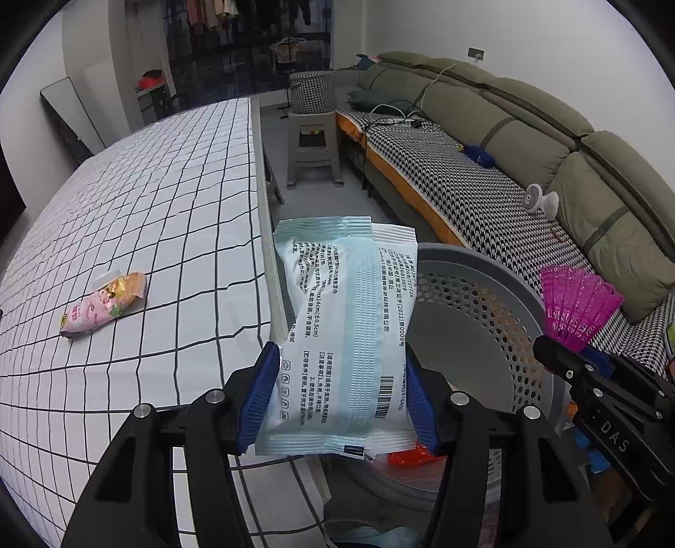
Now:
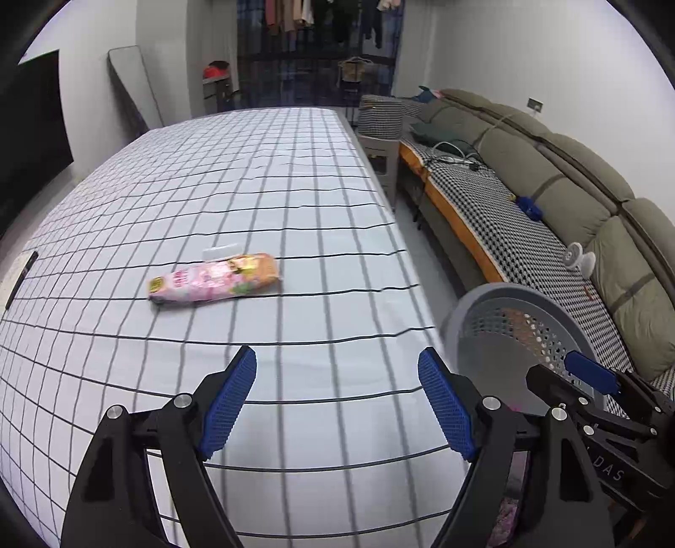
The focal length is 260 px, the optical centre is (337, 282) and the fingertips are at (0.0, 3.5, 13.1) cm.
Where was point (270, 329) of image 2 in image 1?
[136, 344]
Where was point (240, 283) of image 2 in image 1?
[115, 306]
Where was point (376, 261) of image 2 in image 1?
[229, 255]
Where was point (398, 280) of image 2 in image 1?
[247, 272]
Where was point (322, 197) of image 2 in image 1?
[200, 197]
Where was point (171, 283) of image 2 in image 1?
[70, 318]
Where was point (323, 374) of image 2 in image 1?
[169, 382]
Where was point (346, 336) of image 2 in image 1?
[189, 342]
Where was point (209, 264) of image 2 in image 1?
[93, 294]
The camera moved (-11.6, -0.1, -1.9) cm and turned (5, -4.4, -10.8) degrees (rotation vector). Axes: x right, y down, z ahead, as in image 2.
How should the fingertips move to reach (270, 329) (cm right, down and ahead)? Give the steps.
Match in image 1: (136, 344)
Lens distortion: too large to triangulate
Estimated depth ≈ 19.5 cm
Right of the camera ≈ -5.3 cm
Down from the camera ≈ 3.7 cm
Offset = (right, down, depth) − fingertips = (-5.3, 3.7, 19.5) − (0.0, 3.5, 13.1) = (-5.3, 0.2, 6.4) cm
Between the fingers? no
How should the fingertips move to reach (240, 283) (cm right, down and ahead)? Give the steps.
Match in image 1: (115, 306)
Lens distortion: too large to triangulate
Estimated depth ≈ 21.0 cm
Right of the camera ≈ -8.3 cm
Down from the camera ≈ 0.1 cm
Offset = (right, down, depth) − fingertips = (-8.3, 0.1, 21.0) − (0.0, 3.5, 13.1) = (-8.3, -3.4, 7.9) cm
Between the fingers? no
